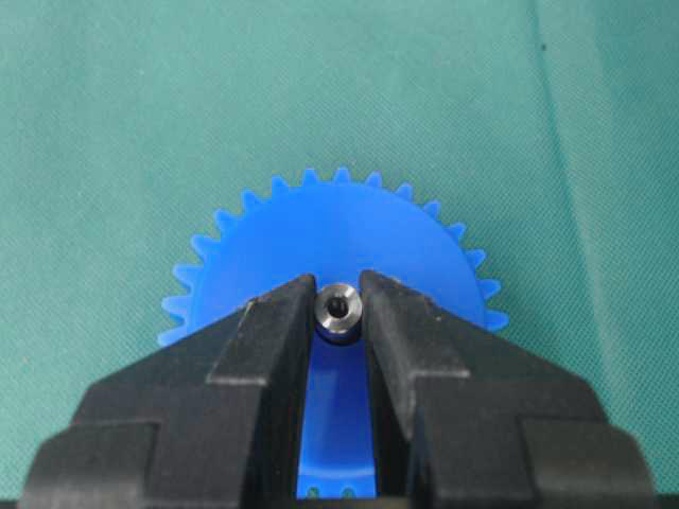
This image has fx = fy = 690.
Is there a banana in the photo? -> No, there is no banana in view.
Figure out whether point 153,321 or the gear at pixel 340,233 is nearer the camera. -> gear at pixel 340,233
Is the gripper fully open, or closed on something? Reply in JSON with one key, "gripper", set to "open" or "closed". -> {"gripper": "closed"}
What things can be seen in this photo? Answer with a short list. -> Blue toothed wheel, metal cylinder, dark gripper fingers, green cloth-like surface
